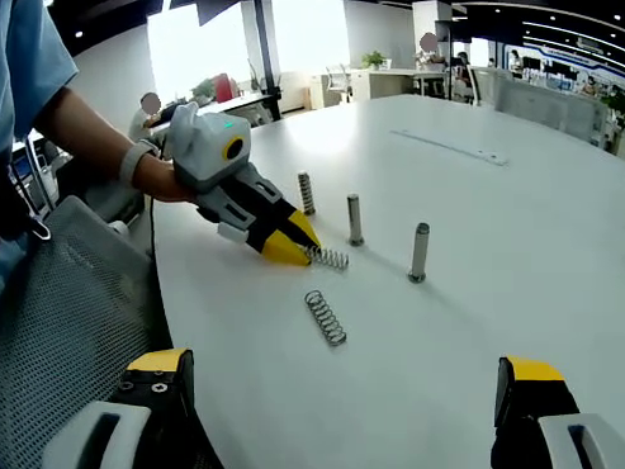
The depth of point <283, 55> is 150 inches.
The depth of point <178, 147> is 8 inches.
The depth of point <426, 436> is 5 inches.
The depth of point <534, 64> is 111 inches.
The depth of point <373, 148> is 21 inches.
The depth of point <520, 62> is 121 inches.
